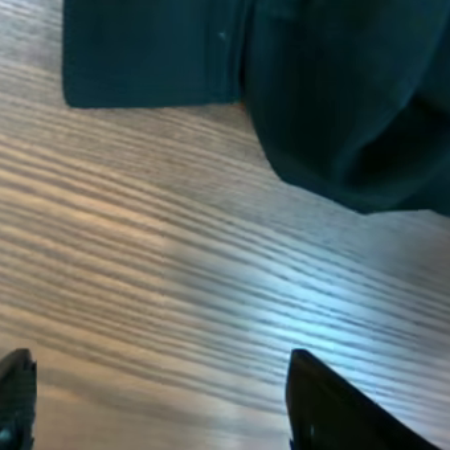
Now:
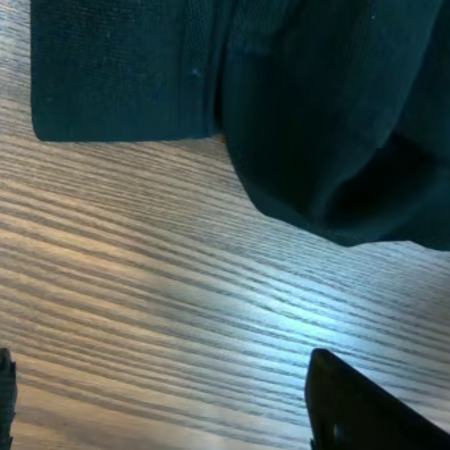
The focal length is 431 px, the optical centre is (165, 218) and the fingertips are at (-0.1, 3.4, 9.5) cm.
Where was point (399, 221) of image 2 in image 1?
[417, 185]
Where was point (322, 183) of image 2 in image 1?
[343, 145]
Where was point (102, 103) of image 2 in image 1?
[131, 69]
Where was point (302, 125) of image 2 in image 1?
[323, 92]
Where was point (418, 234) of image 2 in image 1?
[437, 202]
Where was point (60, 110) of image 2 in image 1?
[89, 77]
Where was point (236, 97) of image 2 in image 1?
[259, 64]
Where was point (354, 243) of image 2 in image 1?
[372, 210]
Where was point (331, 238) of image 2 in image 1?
[349, 205]
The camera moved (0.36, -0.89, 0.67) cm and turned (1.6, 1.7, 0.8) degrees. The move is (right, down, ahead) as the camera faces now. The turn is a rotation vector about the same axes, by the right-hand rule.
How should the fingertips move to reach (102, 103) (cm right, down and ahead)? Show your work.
In image 1: (131, 69)
Lens distortion: small
With the camera's turn undone = (131, 69) rotated by (-1.6, -1.7, -0.8) degrees = (116, 83)
Parallax in y = 83 - 103 = -20 px
Pixels from centre = 83 - 218 = -135 px
Depth = (focal length * move down - pixels from centre * move ahead) / parallax = (431 * (-0.89) - (-135) * 0.67) / (-20) = (-383.59 - (-90.45)) / (-20) = -293.14 / (-20) = 14.7 cm
Right of the camera = (x - centre x) * depth / focal length = (102 - 165) * 14.7 / 431 = -2.1 cm
Down from the camera = (y - centre y) * depth / focal length = (103 - 218) * 14.7 / 431 = -3.9 cm
From the fingertips = (right, down, depth) - fingertips = (-2.1, -3.9, 14.7) - (-0.1, 3.4, 9.5) = (-2.0, -7.3, 5.2) cm
Would the fingertips close on that exact spot? no
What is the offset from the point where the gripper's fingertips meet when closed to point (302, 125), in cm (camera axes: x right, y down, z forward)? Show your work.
In image 1: (323, 92)
Lens distortion: small
With the camera's turn undone = (323, 92) rotated by (-1.6, -1.7, -0.8) degrees = (306, 104)
Parallax in y = 104 - 125 = -21 px
Pixels from centre = 104 - 218 = -114 px
Depth = (focal length * move down - pixels from centre * move ahead) / parallax = (431 * (-0.89) - (-114) * 0.67) / (-21) = (-383.59 - (-76.38)) / (-21) = -307.21 / (-21) = 14.6 cm
Right of the camera = (x - centre x) * depth / focal length = (302 - 165) * 14.6 / 431 = 4.6 cm
Down from the camera = (y - centre y) * depth / focal length = (125 - 218) * 14.6 / 431 = -3.2 cm
From the fingertips = (right, down, depth) - fingertips = (4.6, -3.2, 14.6) - (-0.1, 3.4, 9.5) = (4.7, -6.6, 5.1) cm
Would the fingertips close on that exact spot? no
